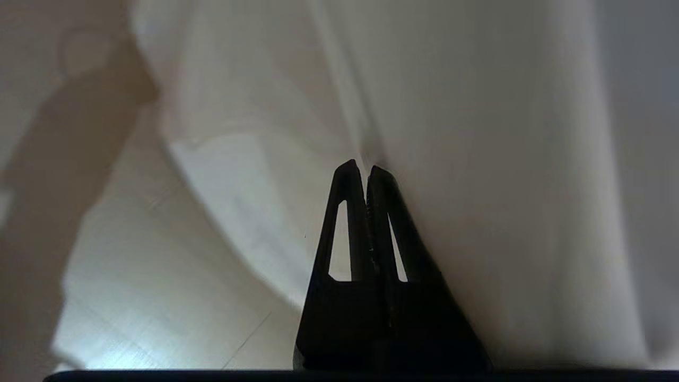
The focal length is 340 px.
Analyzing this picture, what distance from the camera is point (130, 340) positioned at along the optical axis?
651 mm

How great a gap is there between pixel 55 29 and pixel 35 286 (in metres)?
0.476

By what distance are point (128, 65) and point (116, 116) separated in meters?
0.110

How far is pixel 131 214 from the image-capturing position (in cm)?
67.2

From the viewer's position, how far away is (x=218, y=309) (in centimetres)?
73.6

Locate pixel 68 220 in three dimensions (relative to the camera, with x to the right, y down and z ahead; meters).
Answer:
(-0.507, 0.055, 0.620)

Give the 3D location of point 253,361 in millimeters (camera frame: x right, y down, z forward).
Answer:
(-200, 383, 761)

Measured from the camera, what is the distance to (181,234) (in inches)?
28.02

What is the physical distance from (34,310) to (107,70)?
0.463 metres

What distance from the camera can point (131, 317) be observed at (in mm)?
656

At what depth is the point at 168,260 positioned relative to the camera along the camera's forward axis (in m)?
0.697

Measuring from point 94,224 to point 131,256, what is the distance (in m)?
0.090

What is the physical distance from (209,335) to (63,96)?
0.553 m

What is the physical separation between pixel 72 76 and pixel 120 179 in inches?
8.31

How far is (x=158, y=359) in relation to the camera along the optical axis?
673 millimetres

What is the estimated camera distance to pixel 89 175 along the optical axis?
64.1 centimetres

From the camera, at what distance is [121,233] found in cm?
66.2

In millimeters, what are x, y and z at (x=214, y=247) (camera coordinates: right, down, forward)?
(-282, 123, 743)
